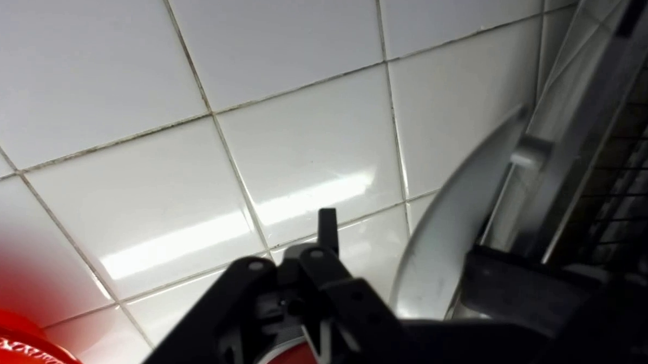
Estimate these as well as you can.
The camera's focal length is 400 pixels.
Prompt: Which is nearer to the camera, would you say: the point at 80,38 or the point at 404,110?
Response: point at 80,38

Prompt: Using depth, how far is the point at 6,160 from the point at 112,218, in centimetres? A rough figure will do. Just the number.
Response: 6

Prompt: What distance separates the point at 38,354 from the point at 80,38, in centimetres? A rough figure will do. Just the number.
Response: 18

Prompt: The point at 519,321 and the point at 112,218: which is further from the camera?
Response: point at 112,218

Prompt: Let me check the distance from the point at 404,110 to the point at 56,333. (Unit: centimetres) A rough figure will do. Just the number.
Response: 29

Prompt: i need the depth for the point at 6,160
(Unit: centimetres) A rough figure will do. Just the number.
Response: 22

Prompt: Need to know if the point at 38,354 is further from the camera than the point at 56,333. Answer yes or no.
Response: no

